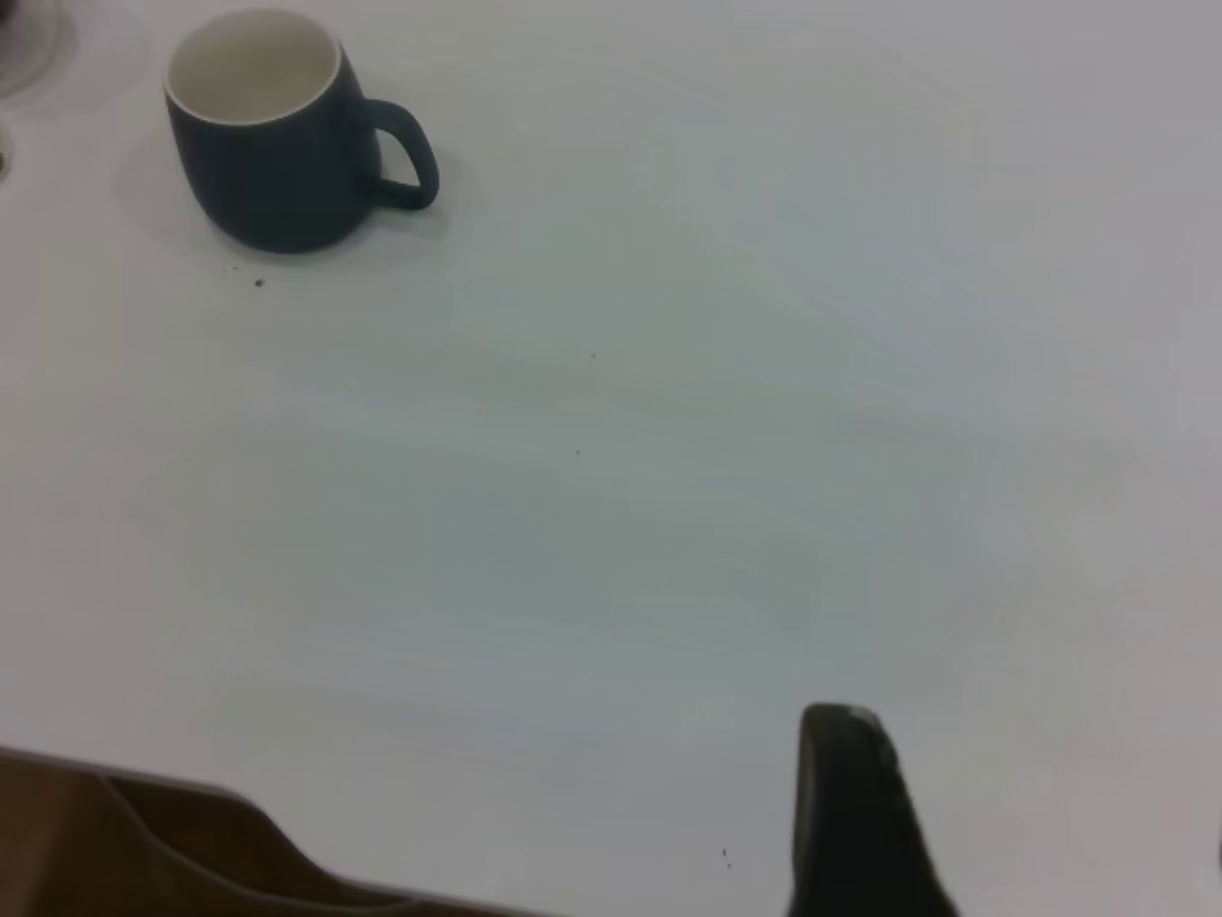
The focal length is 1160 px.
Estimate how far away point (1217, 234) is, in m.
0.583
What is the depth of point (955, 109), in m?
0.627
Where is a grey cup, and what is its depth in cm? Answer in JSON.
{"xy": [268, 165], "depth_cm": 52.0}
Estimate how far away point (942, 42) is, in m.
0.651
